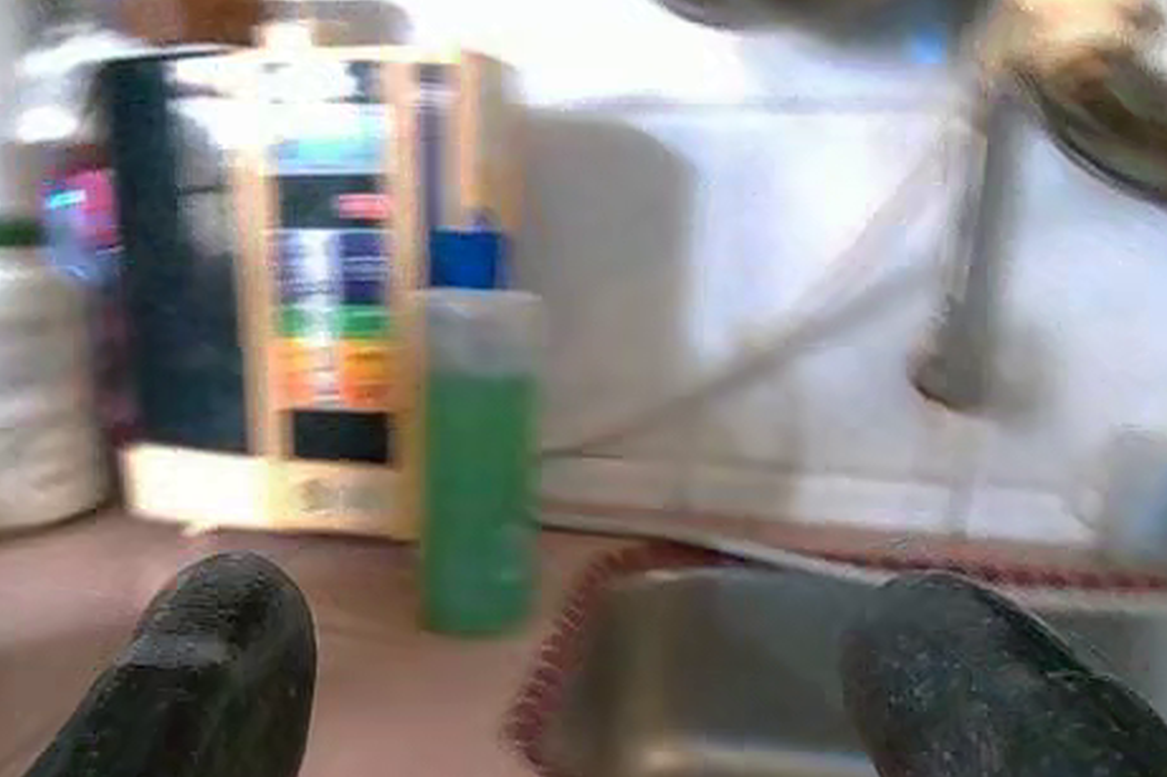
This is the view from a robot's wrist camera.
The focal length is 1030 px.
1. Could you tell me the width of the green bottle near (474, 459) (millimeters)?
approx. 52 mm
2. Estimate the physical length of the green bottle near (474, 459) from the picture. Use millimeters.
approx. 194 mm
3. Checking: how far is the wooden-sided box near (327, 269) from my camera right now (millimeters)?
approx. 554 mm
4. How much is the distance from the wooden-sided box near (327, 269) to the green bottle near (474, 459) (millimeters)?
approx. 152 mm
